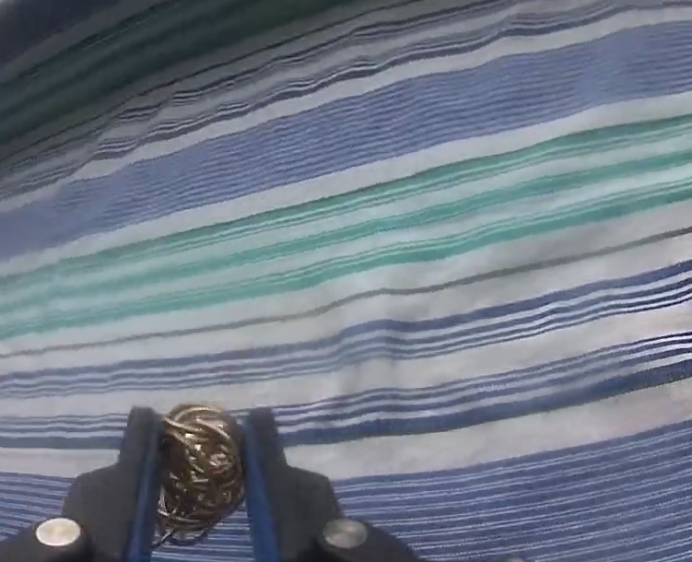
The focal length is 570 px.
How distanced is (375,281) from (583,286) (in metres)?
0.088

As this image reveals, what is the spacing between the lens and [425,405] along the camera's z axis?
207 millimetres

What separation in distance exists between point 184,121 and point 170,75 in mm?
63

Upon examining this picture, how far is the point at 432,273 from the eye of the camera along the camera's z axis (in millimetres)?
235

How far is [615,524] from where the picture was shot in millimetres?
163

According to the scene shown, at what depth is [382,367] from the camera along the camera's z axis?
22.1 cm

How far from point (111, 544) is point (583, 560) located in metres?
0.153

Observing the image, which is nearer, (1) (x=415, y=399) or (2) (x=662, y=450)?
(2) (x=662, y=450)

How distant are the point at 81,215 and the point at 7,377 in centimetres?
11.6

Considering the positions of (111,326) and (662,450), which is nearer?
(662,450)

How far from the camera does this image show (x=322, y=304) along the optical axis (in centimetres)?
24.3

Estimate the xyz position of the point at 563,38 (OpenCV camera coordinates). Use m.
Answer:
(0.129, -0.130, 0.282)

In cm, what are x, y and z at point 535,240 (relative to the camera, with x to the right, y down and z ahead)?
(8.0, -1.6, 22.8)

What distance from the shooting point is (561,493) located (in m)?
0.175

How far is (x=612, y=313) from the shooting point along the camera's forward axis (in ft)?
0.661

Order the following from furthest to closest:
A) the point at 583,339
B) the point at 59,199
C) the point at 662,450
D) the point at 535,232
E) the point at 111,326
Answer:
the point at 59,199 > the point at 111,326 > the point at 535,232 > the point at 583,339 > the point at 662,450

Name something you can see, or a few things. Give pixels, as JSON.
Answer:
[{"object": "bunched metal chain", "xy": [198, 465]}]

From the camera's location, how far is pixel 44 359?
0.273 meters
